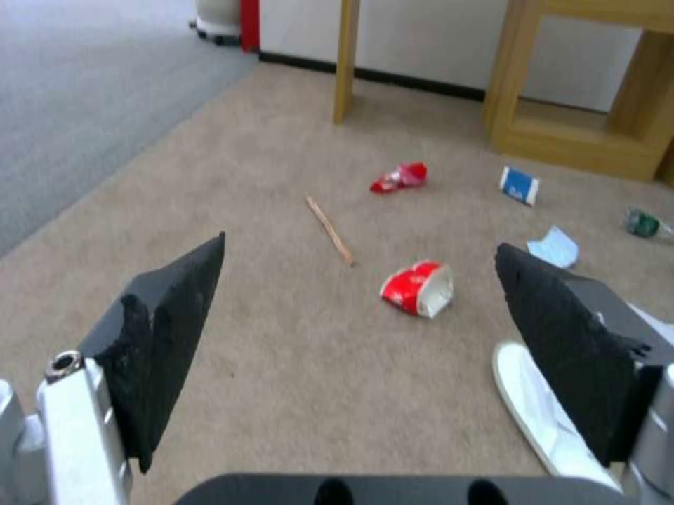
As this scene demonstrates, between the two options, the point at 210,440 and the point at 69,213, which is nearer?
the point at 210,440

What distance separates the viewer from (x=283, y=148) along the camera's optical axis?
122.9 cm

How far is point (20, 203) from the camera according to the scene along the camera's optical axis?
0.872m

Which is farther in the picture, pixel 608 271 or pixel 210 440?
pixel 608 271

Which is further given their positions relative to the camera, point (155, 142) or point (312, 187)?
point (155, 142)

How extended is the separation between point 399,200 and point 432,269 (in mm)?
340

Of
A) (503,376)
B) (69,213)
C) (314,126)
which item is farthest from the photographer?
(314,126)

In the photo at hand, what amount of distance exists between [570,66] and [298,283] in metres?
1.767

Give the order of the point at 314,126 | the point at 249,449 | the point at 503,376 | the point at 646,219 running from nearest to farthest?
1. the point at 249,449
2. the point at 503,376
3. the point at 646,219
4. the point at 314,126

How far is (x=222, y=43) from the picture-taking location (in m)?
2.191

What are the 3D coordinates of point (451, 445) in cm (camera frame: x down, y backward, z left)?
(22.8, -54.9, -18.1)

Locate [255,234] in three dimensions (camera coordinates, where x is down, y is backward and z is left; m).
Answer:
(-0.039, -0.870, 0.208)

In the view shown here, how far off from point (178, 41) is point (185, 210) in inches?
65.30

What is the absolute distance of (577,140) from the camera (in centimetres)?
130.9

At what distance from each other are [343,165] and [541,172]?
75.4 cm

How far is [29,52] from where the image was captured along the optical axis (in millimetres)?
1704

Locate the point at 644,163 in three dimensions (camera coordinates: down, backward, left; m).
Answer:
(-0.261, -1.295, -1.158)

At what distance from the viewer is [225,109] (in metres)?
1.421

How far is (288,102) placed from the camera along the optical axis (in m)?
1.561

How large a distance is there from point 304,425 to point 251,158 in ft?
2.588

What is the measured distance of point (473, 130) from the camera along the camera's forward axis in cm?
154.0

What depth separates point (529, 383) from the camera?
0.599m

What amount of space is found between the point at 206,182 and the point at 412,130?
0.861 metres
